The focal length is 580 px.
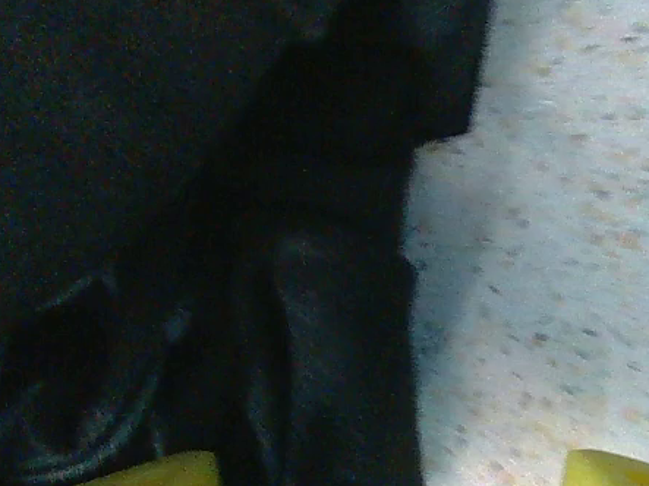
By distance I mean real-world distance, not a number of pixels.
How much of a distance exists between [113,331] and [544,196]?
0.292 feet

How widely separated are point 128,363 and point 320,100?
0.049 meters

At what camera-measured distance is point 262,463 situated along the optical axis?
3.67 inches

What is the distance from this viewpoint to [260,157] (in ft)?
0.296

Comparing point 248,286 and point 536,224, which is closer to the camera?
point 248,286

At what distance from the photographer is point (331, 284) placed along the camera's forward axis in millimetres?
87

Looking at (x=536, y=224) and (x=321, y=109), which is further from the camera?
(x=536, y=224)

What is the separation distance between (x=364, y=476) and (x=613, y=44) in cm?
10.1

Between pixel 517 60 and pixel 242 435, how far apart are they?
9.5cm

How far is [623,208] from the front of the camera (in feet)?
0.386

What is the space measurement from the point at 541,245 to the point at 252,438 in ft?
0.238

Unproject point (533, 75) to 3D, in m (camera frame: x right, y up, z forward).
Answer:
(0.045, 0.036, 0.122)

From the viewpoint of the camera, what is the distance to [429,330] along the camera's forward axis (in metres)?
0.128

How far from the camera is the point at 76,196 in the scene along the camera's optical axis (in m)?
0.059

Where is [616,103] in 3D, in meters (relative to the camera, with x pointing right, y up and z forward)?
(0.062, 0.030, 0.118)

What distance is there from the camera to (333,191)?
8.9 cm

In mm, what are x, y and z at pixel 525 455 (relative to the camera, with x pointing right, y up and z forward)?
(45, -48, 123)

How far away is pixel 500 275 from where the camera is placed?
0.124 metres

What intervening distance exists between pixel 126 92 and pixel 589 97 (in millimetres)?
100

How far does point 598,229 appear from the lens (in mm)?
119

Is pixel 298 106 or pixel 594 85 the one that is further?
pixel 594 85
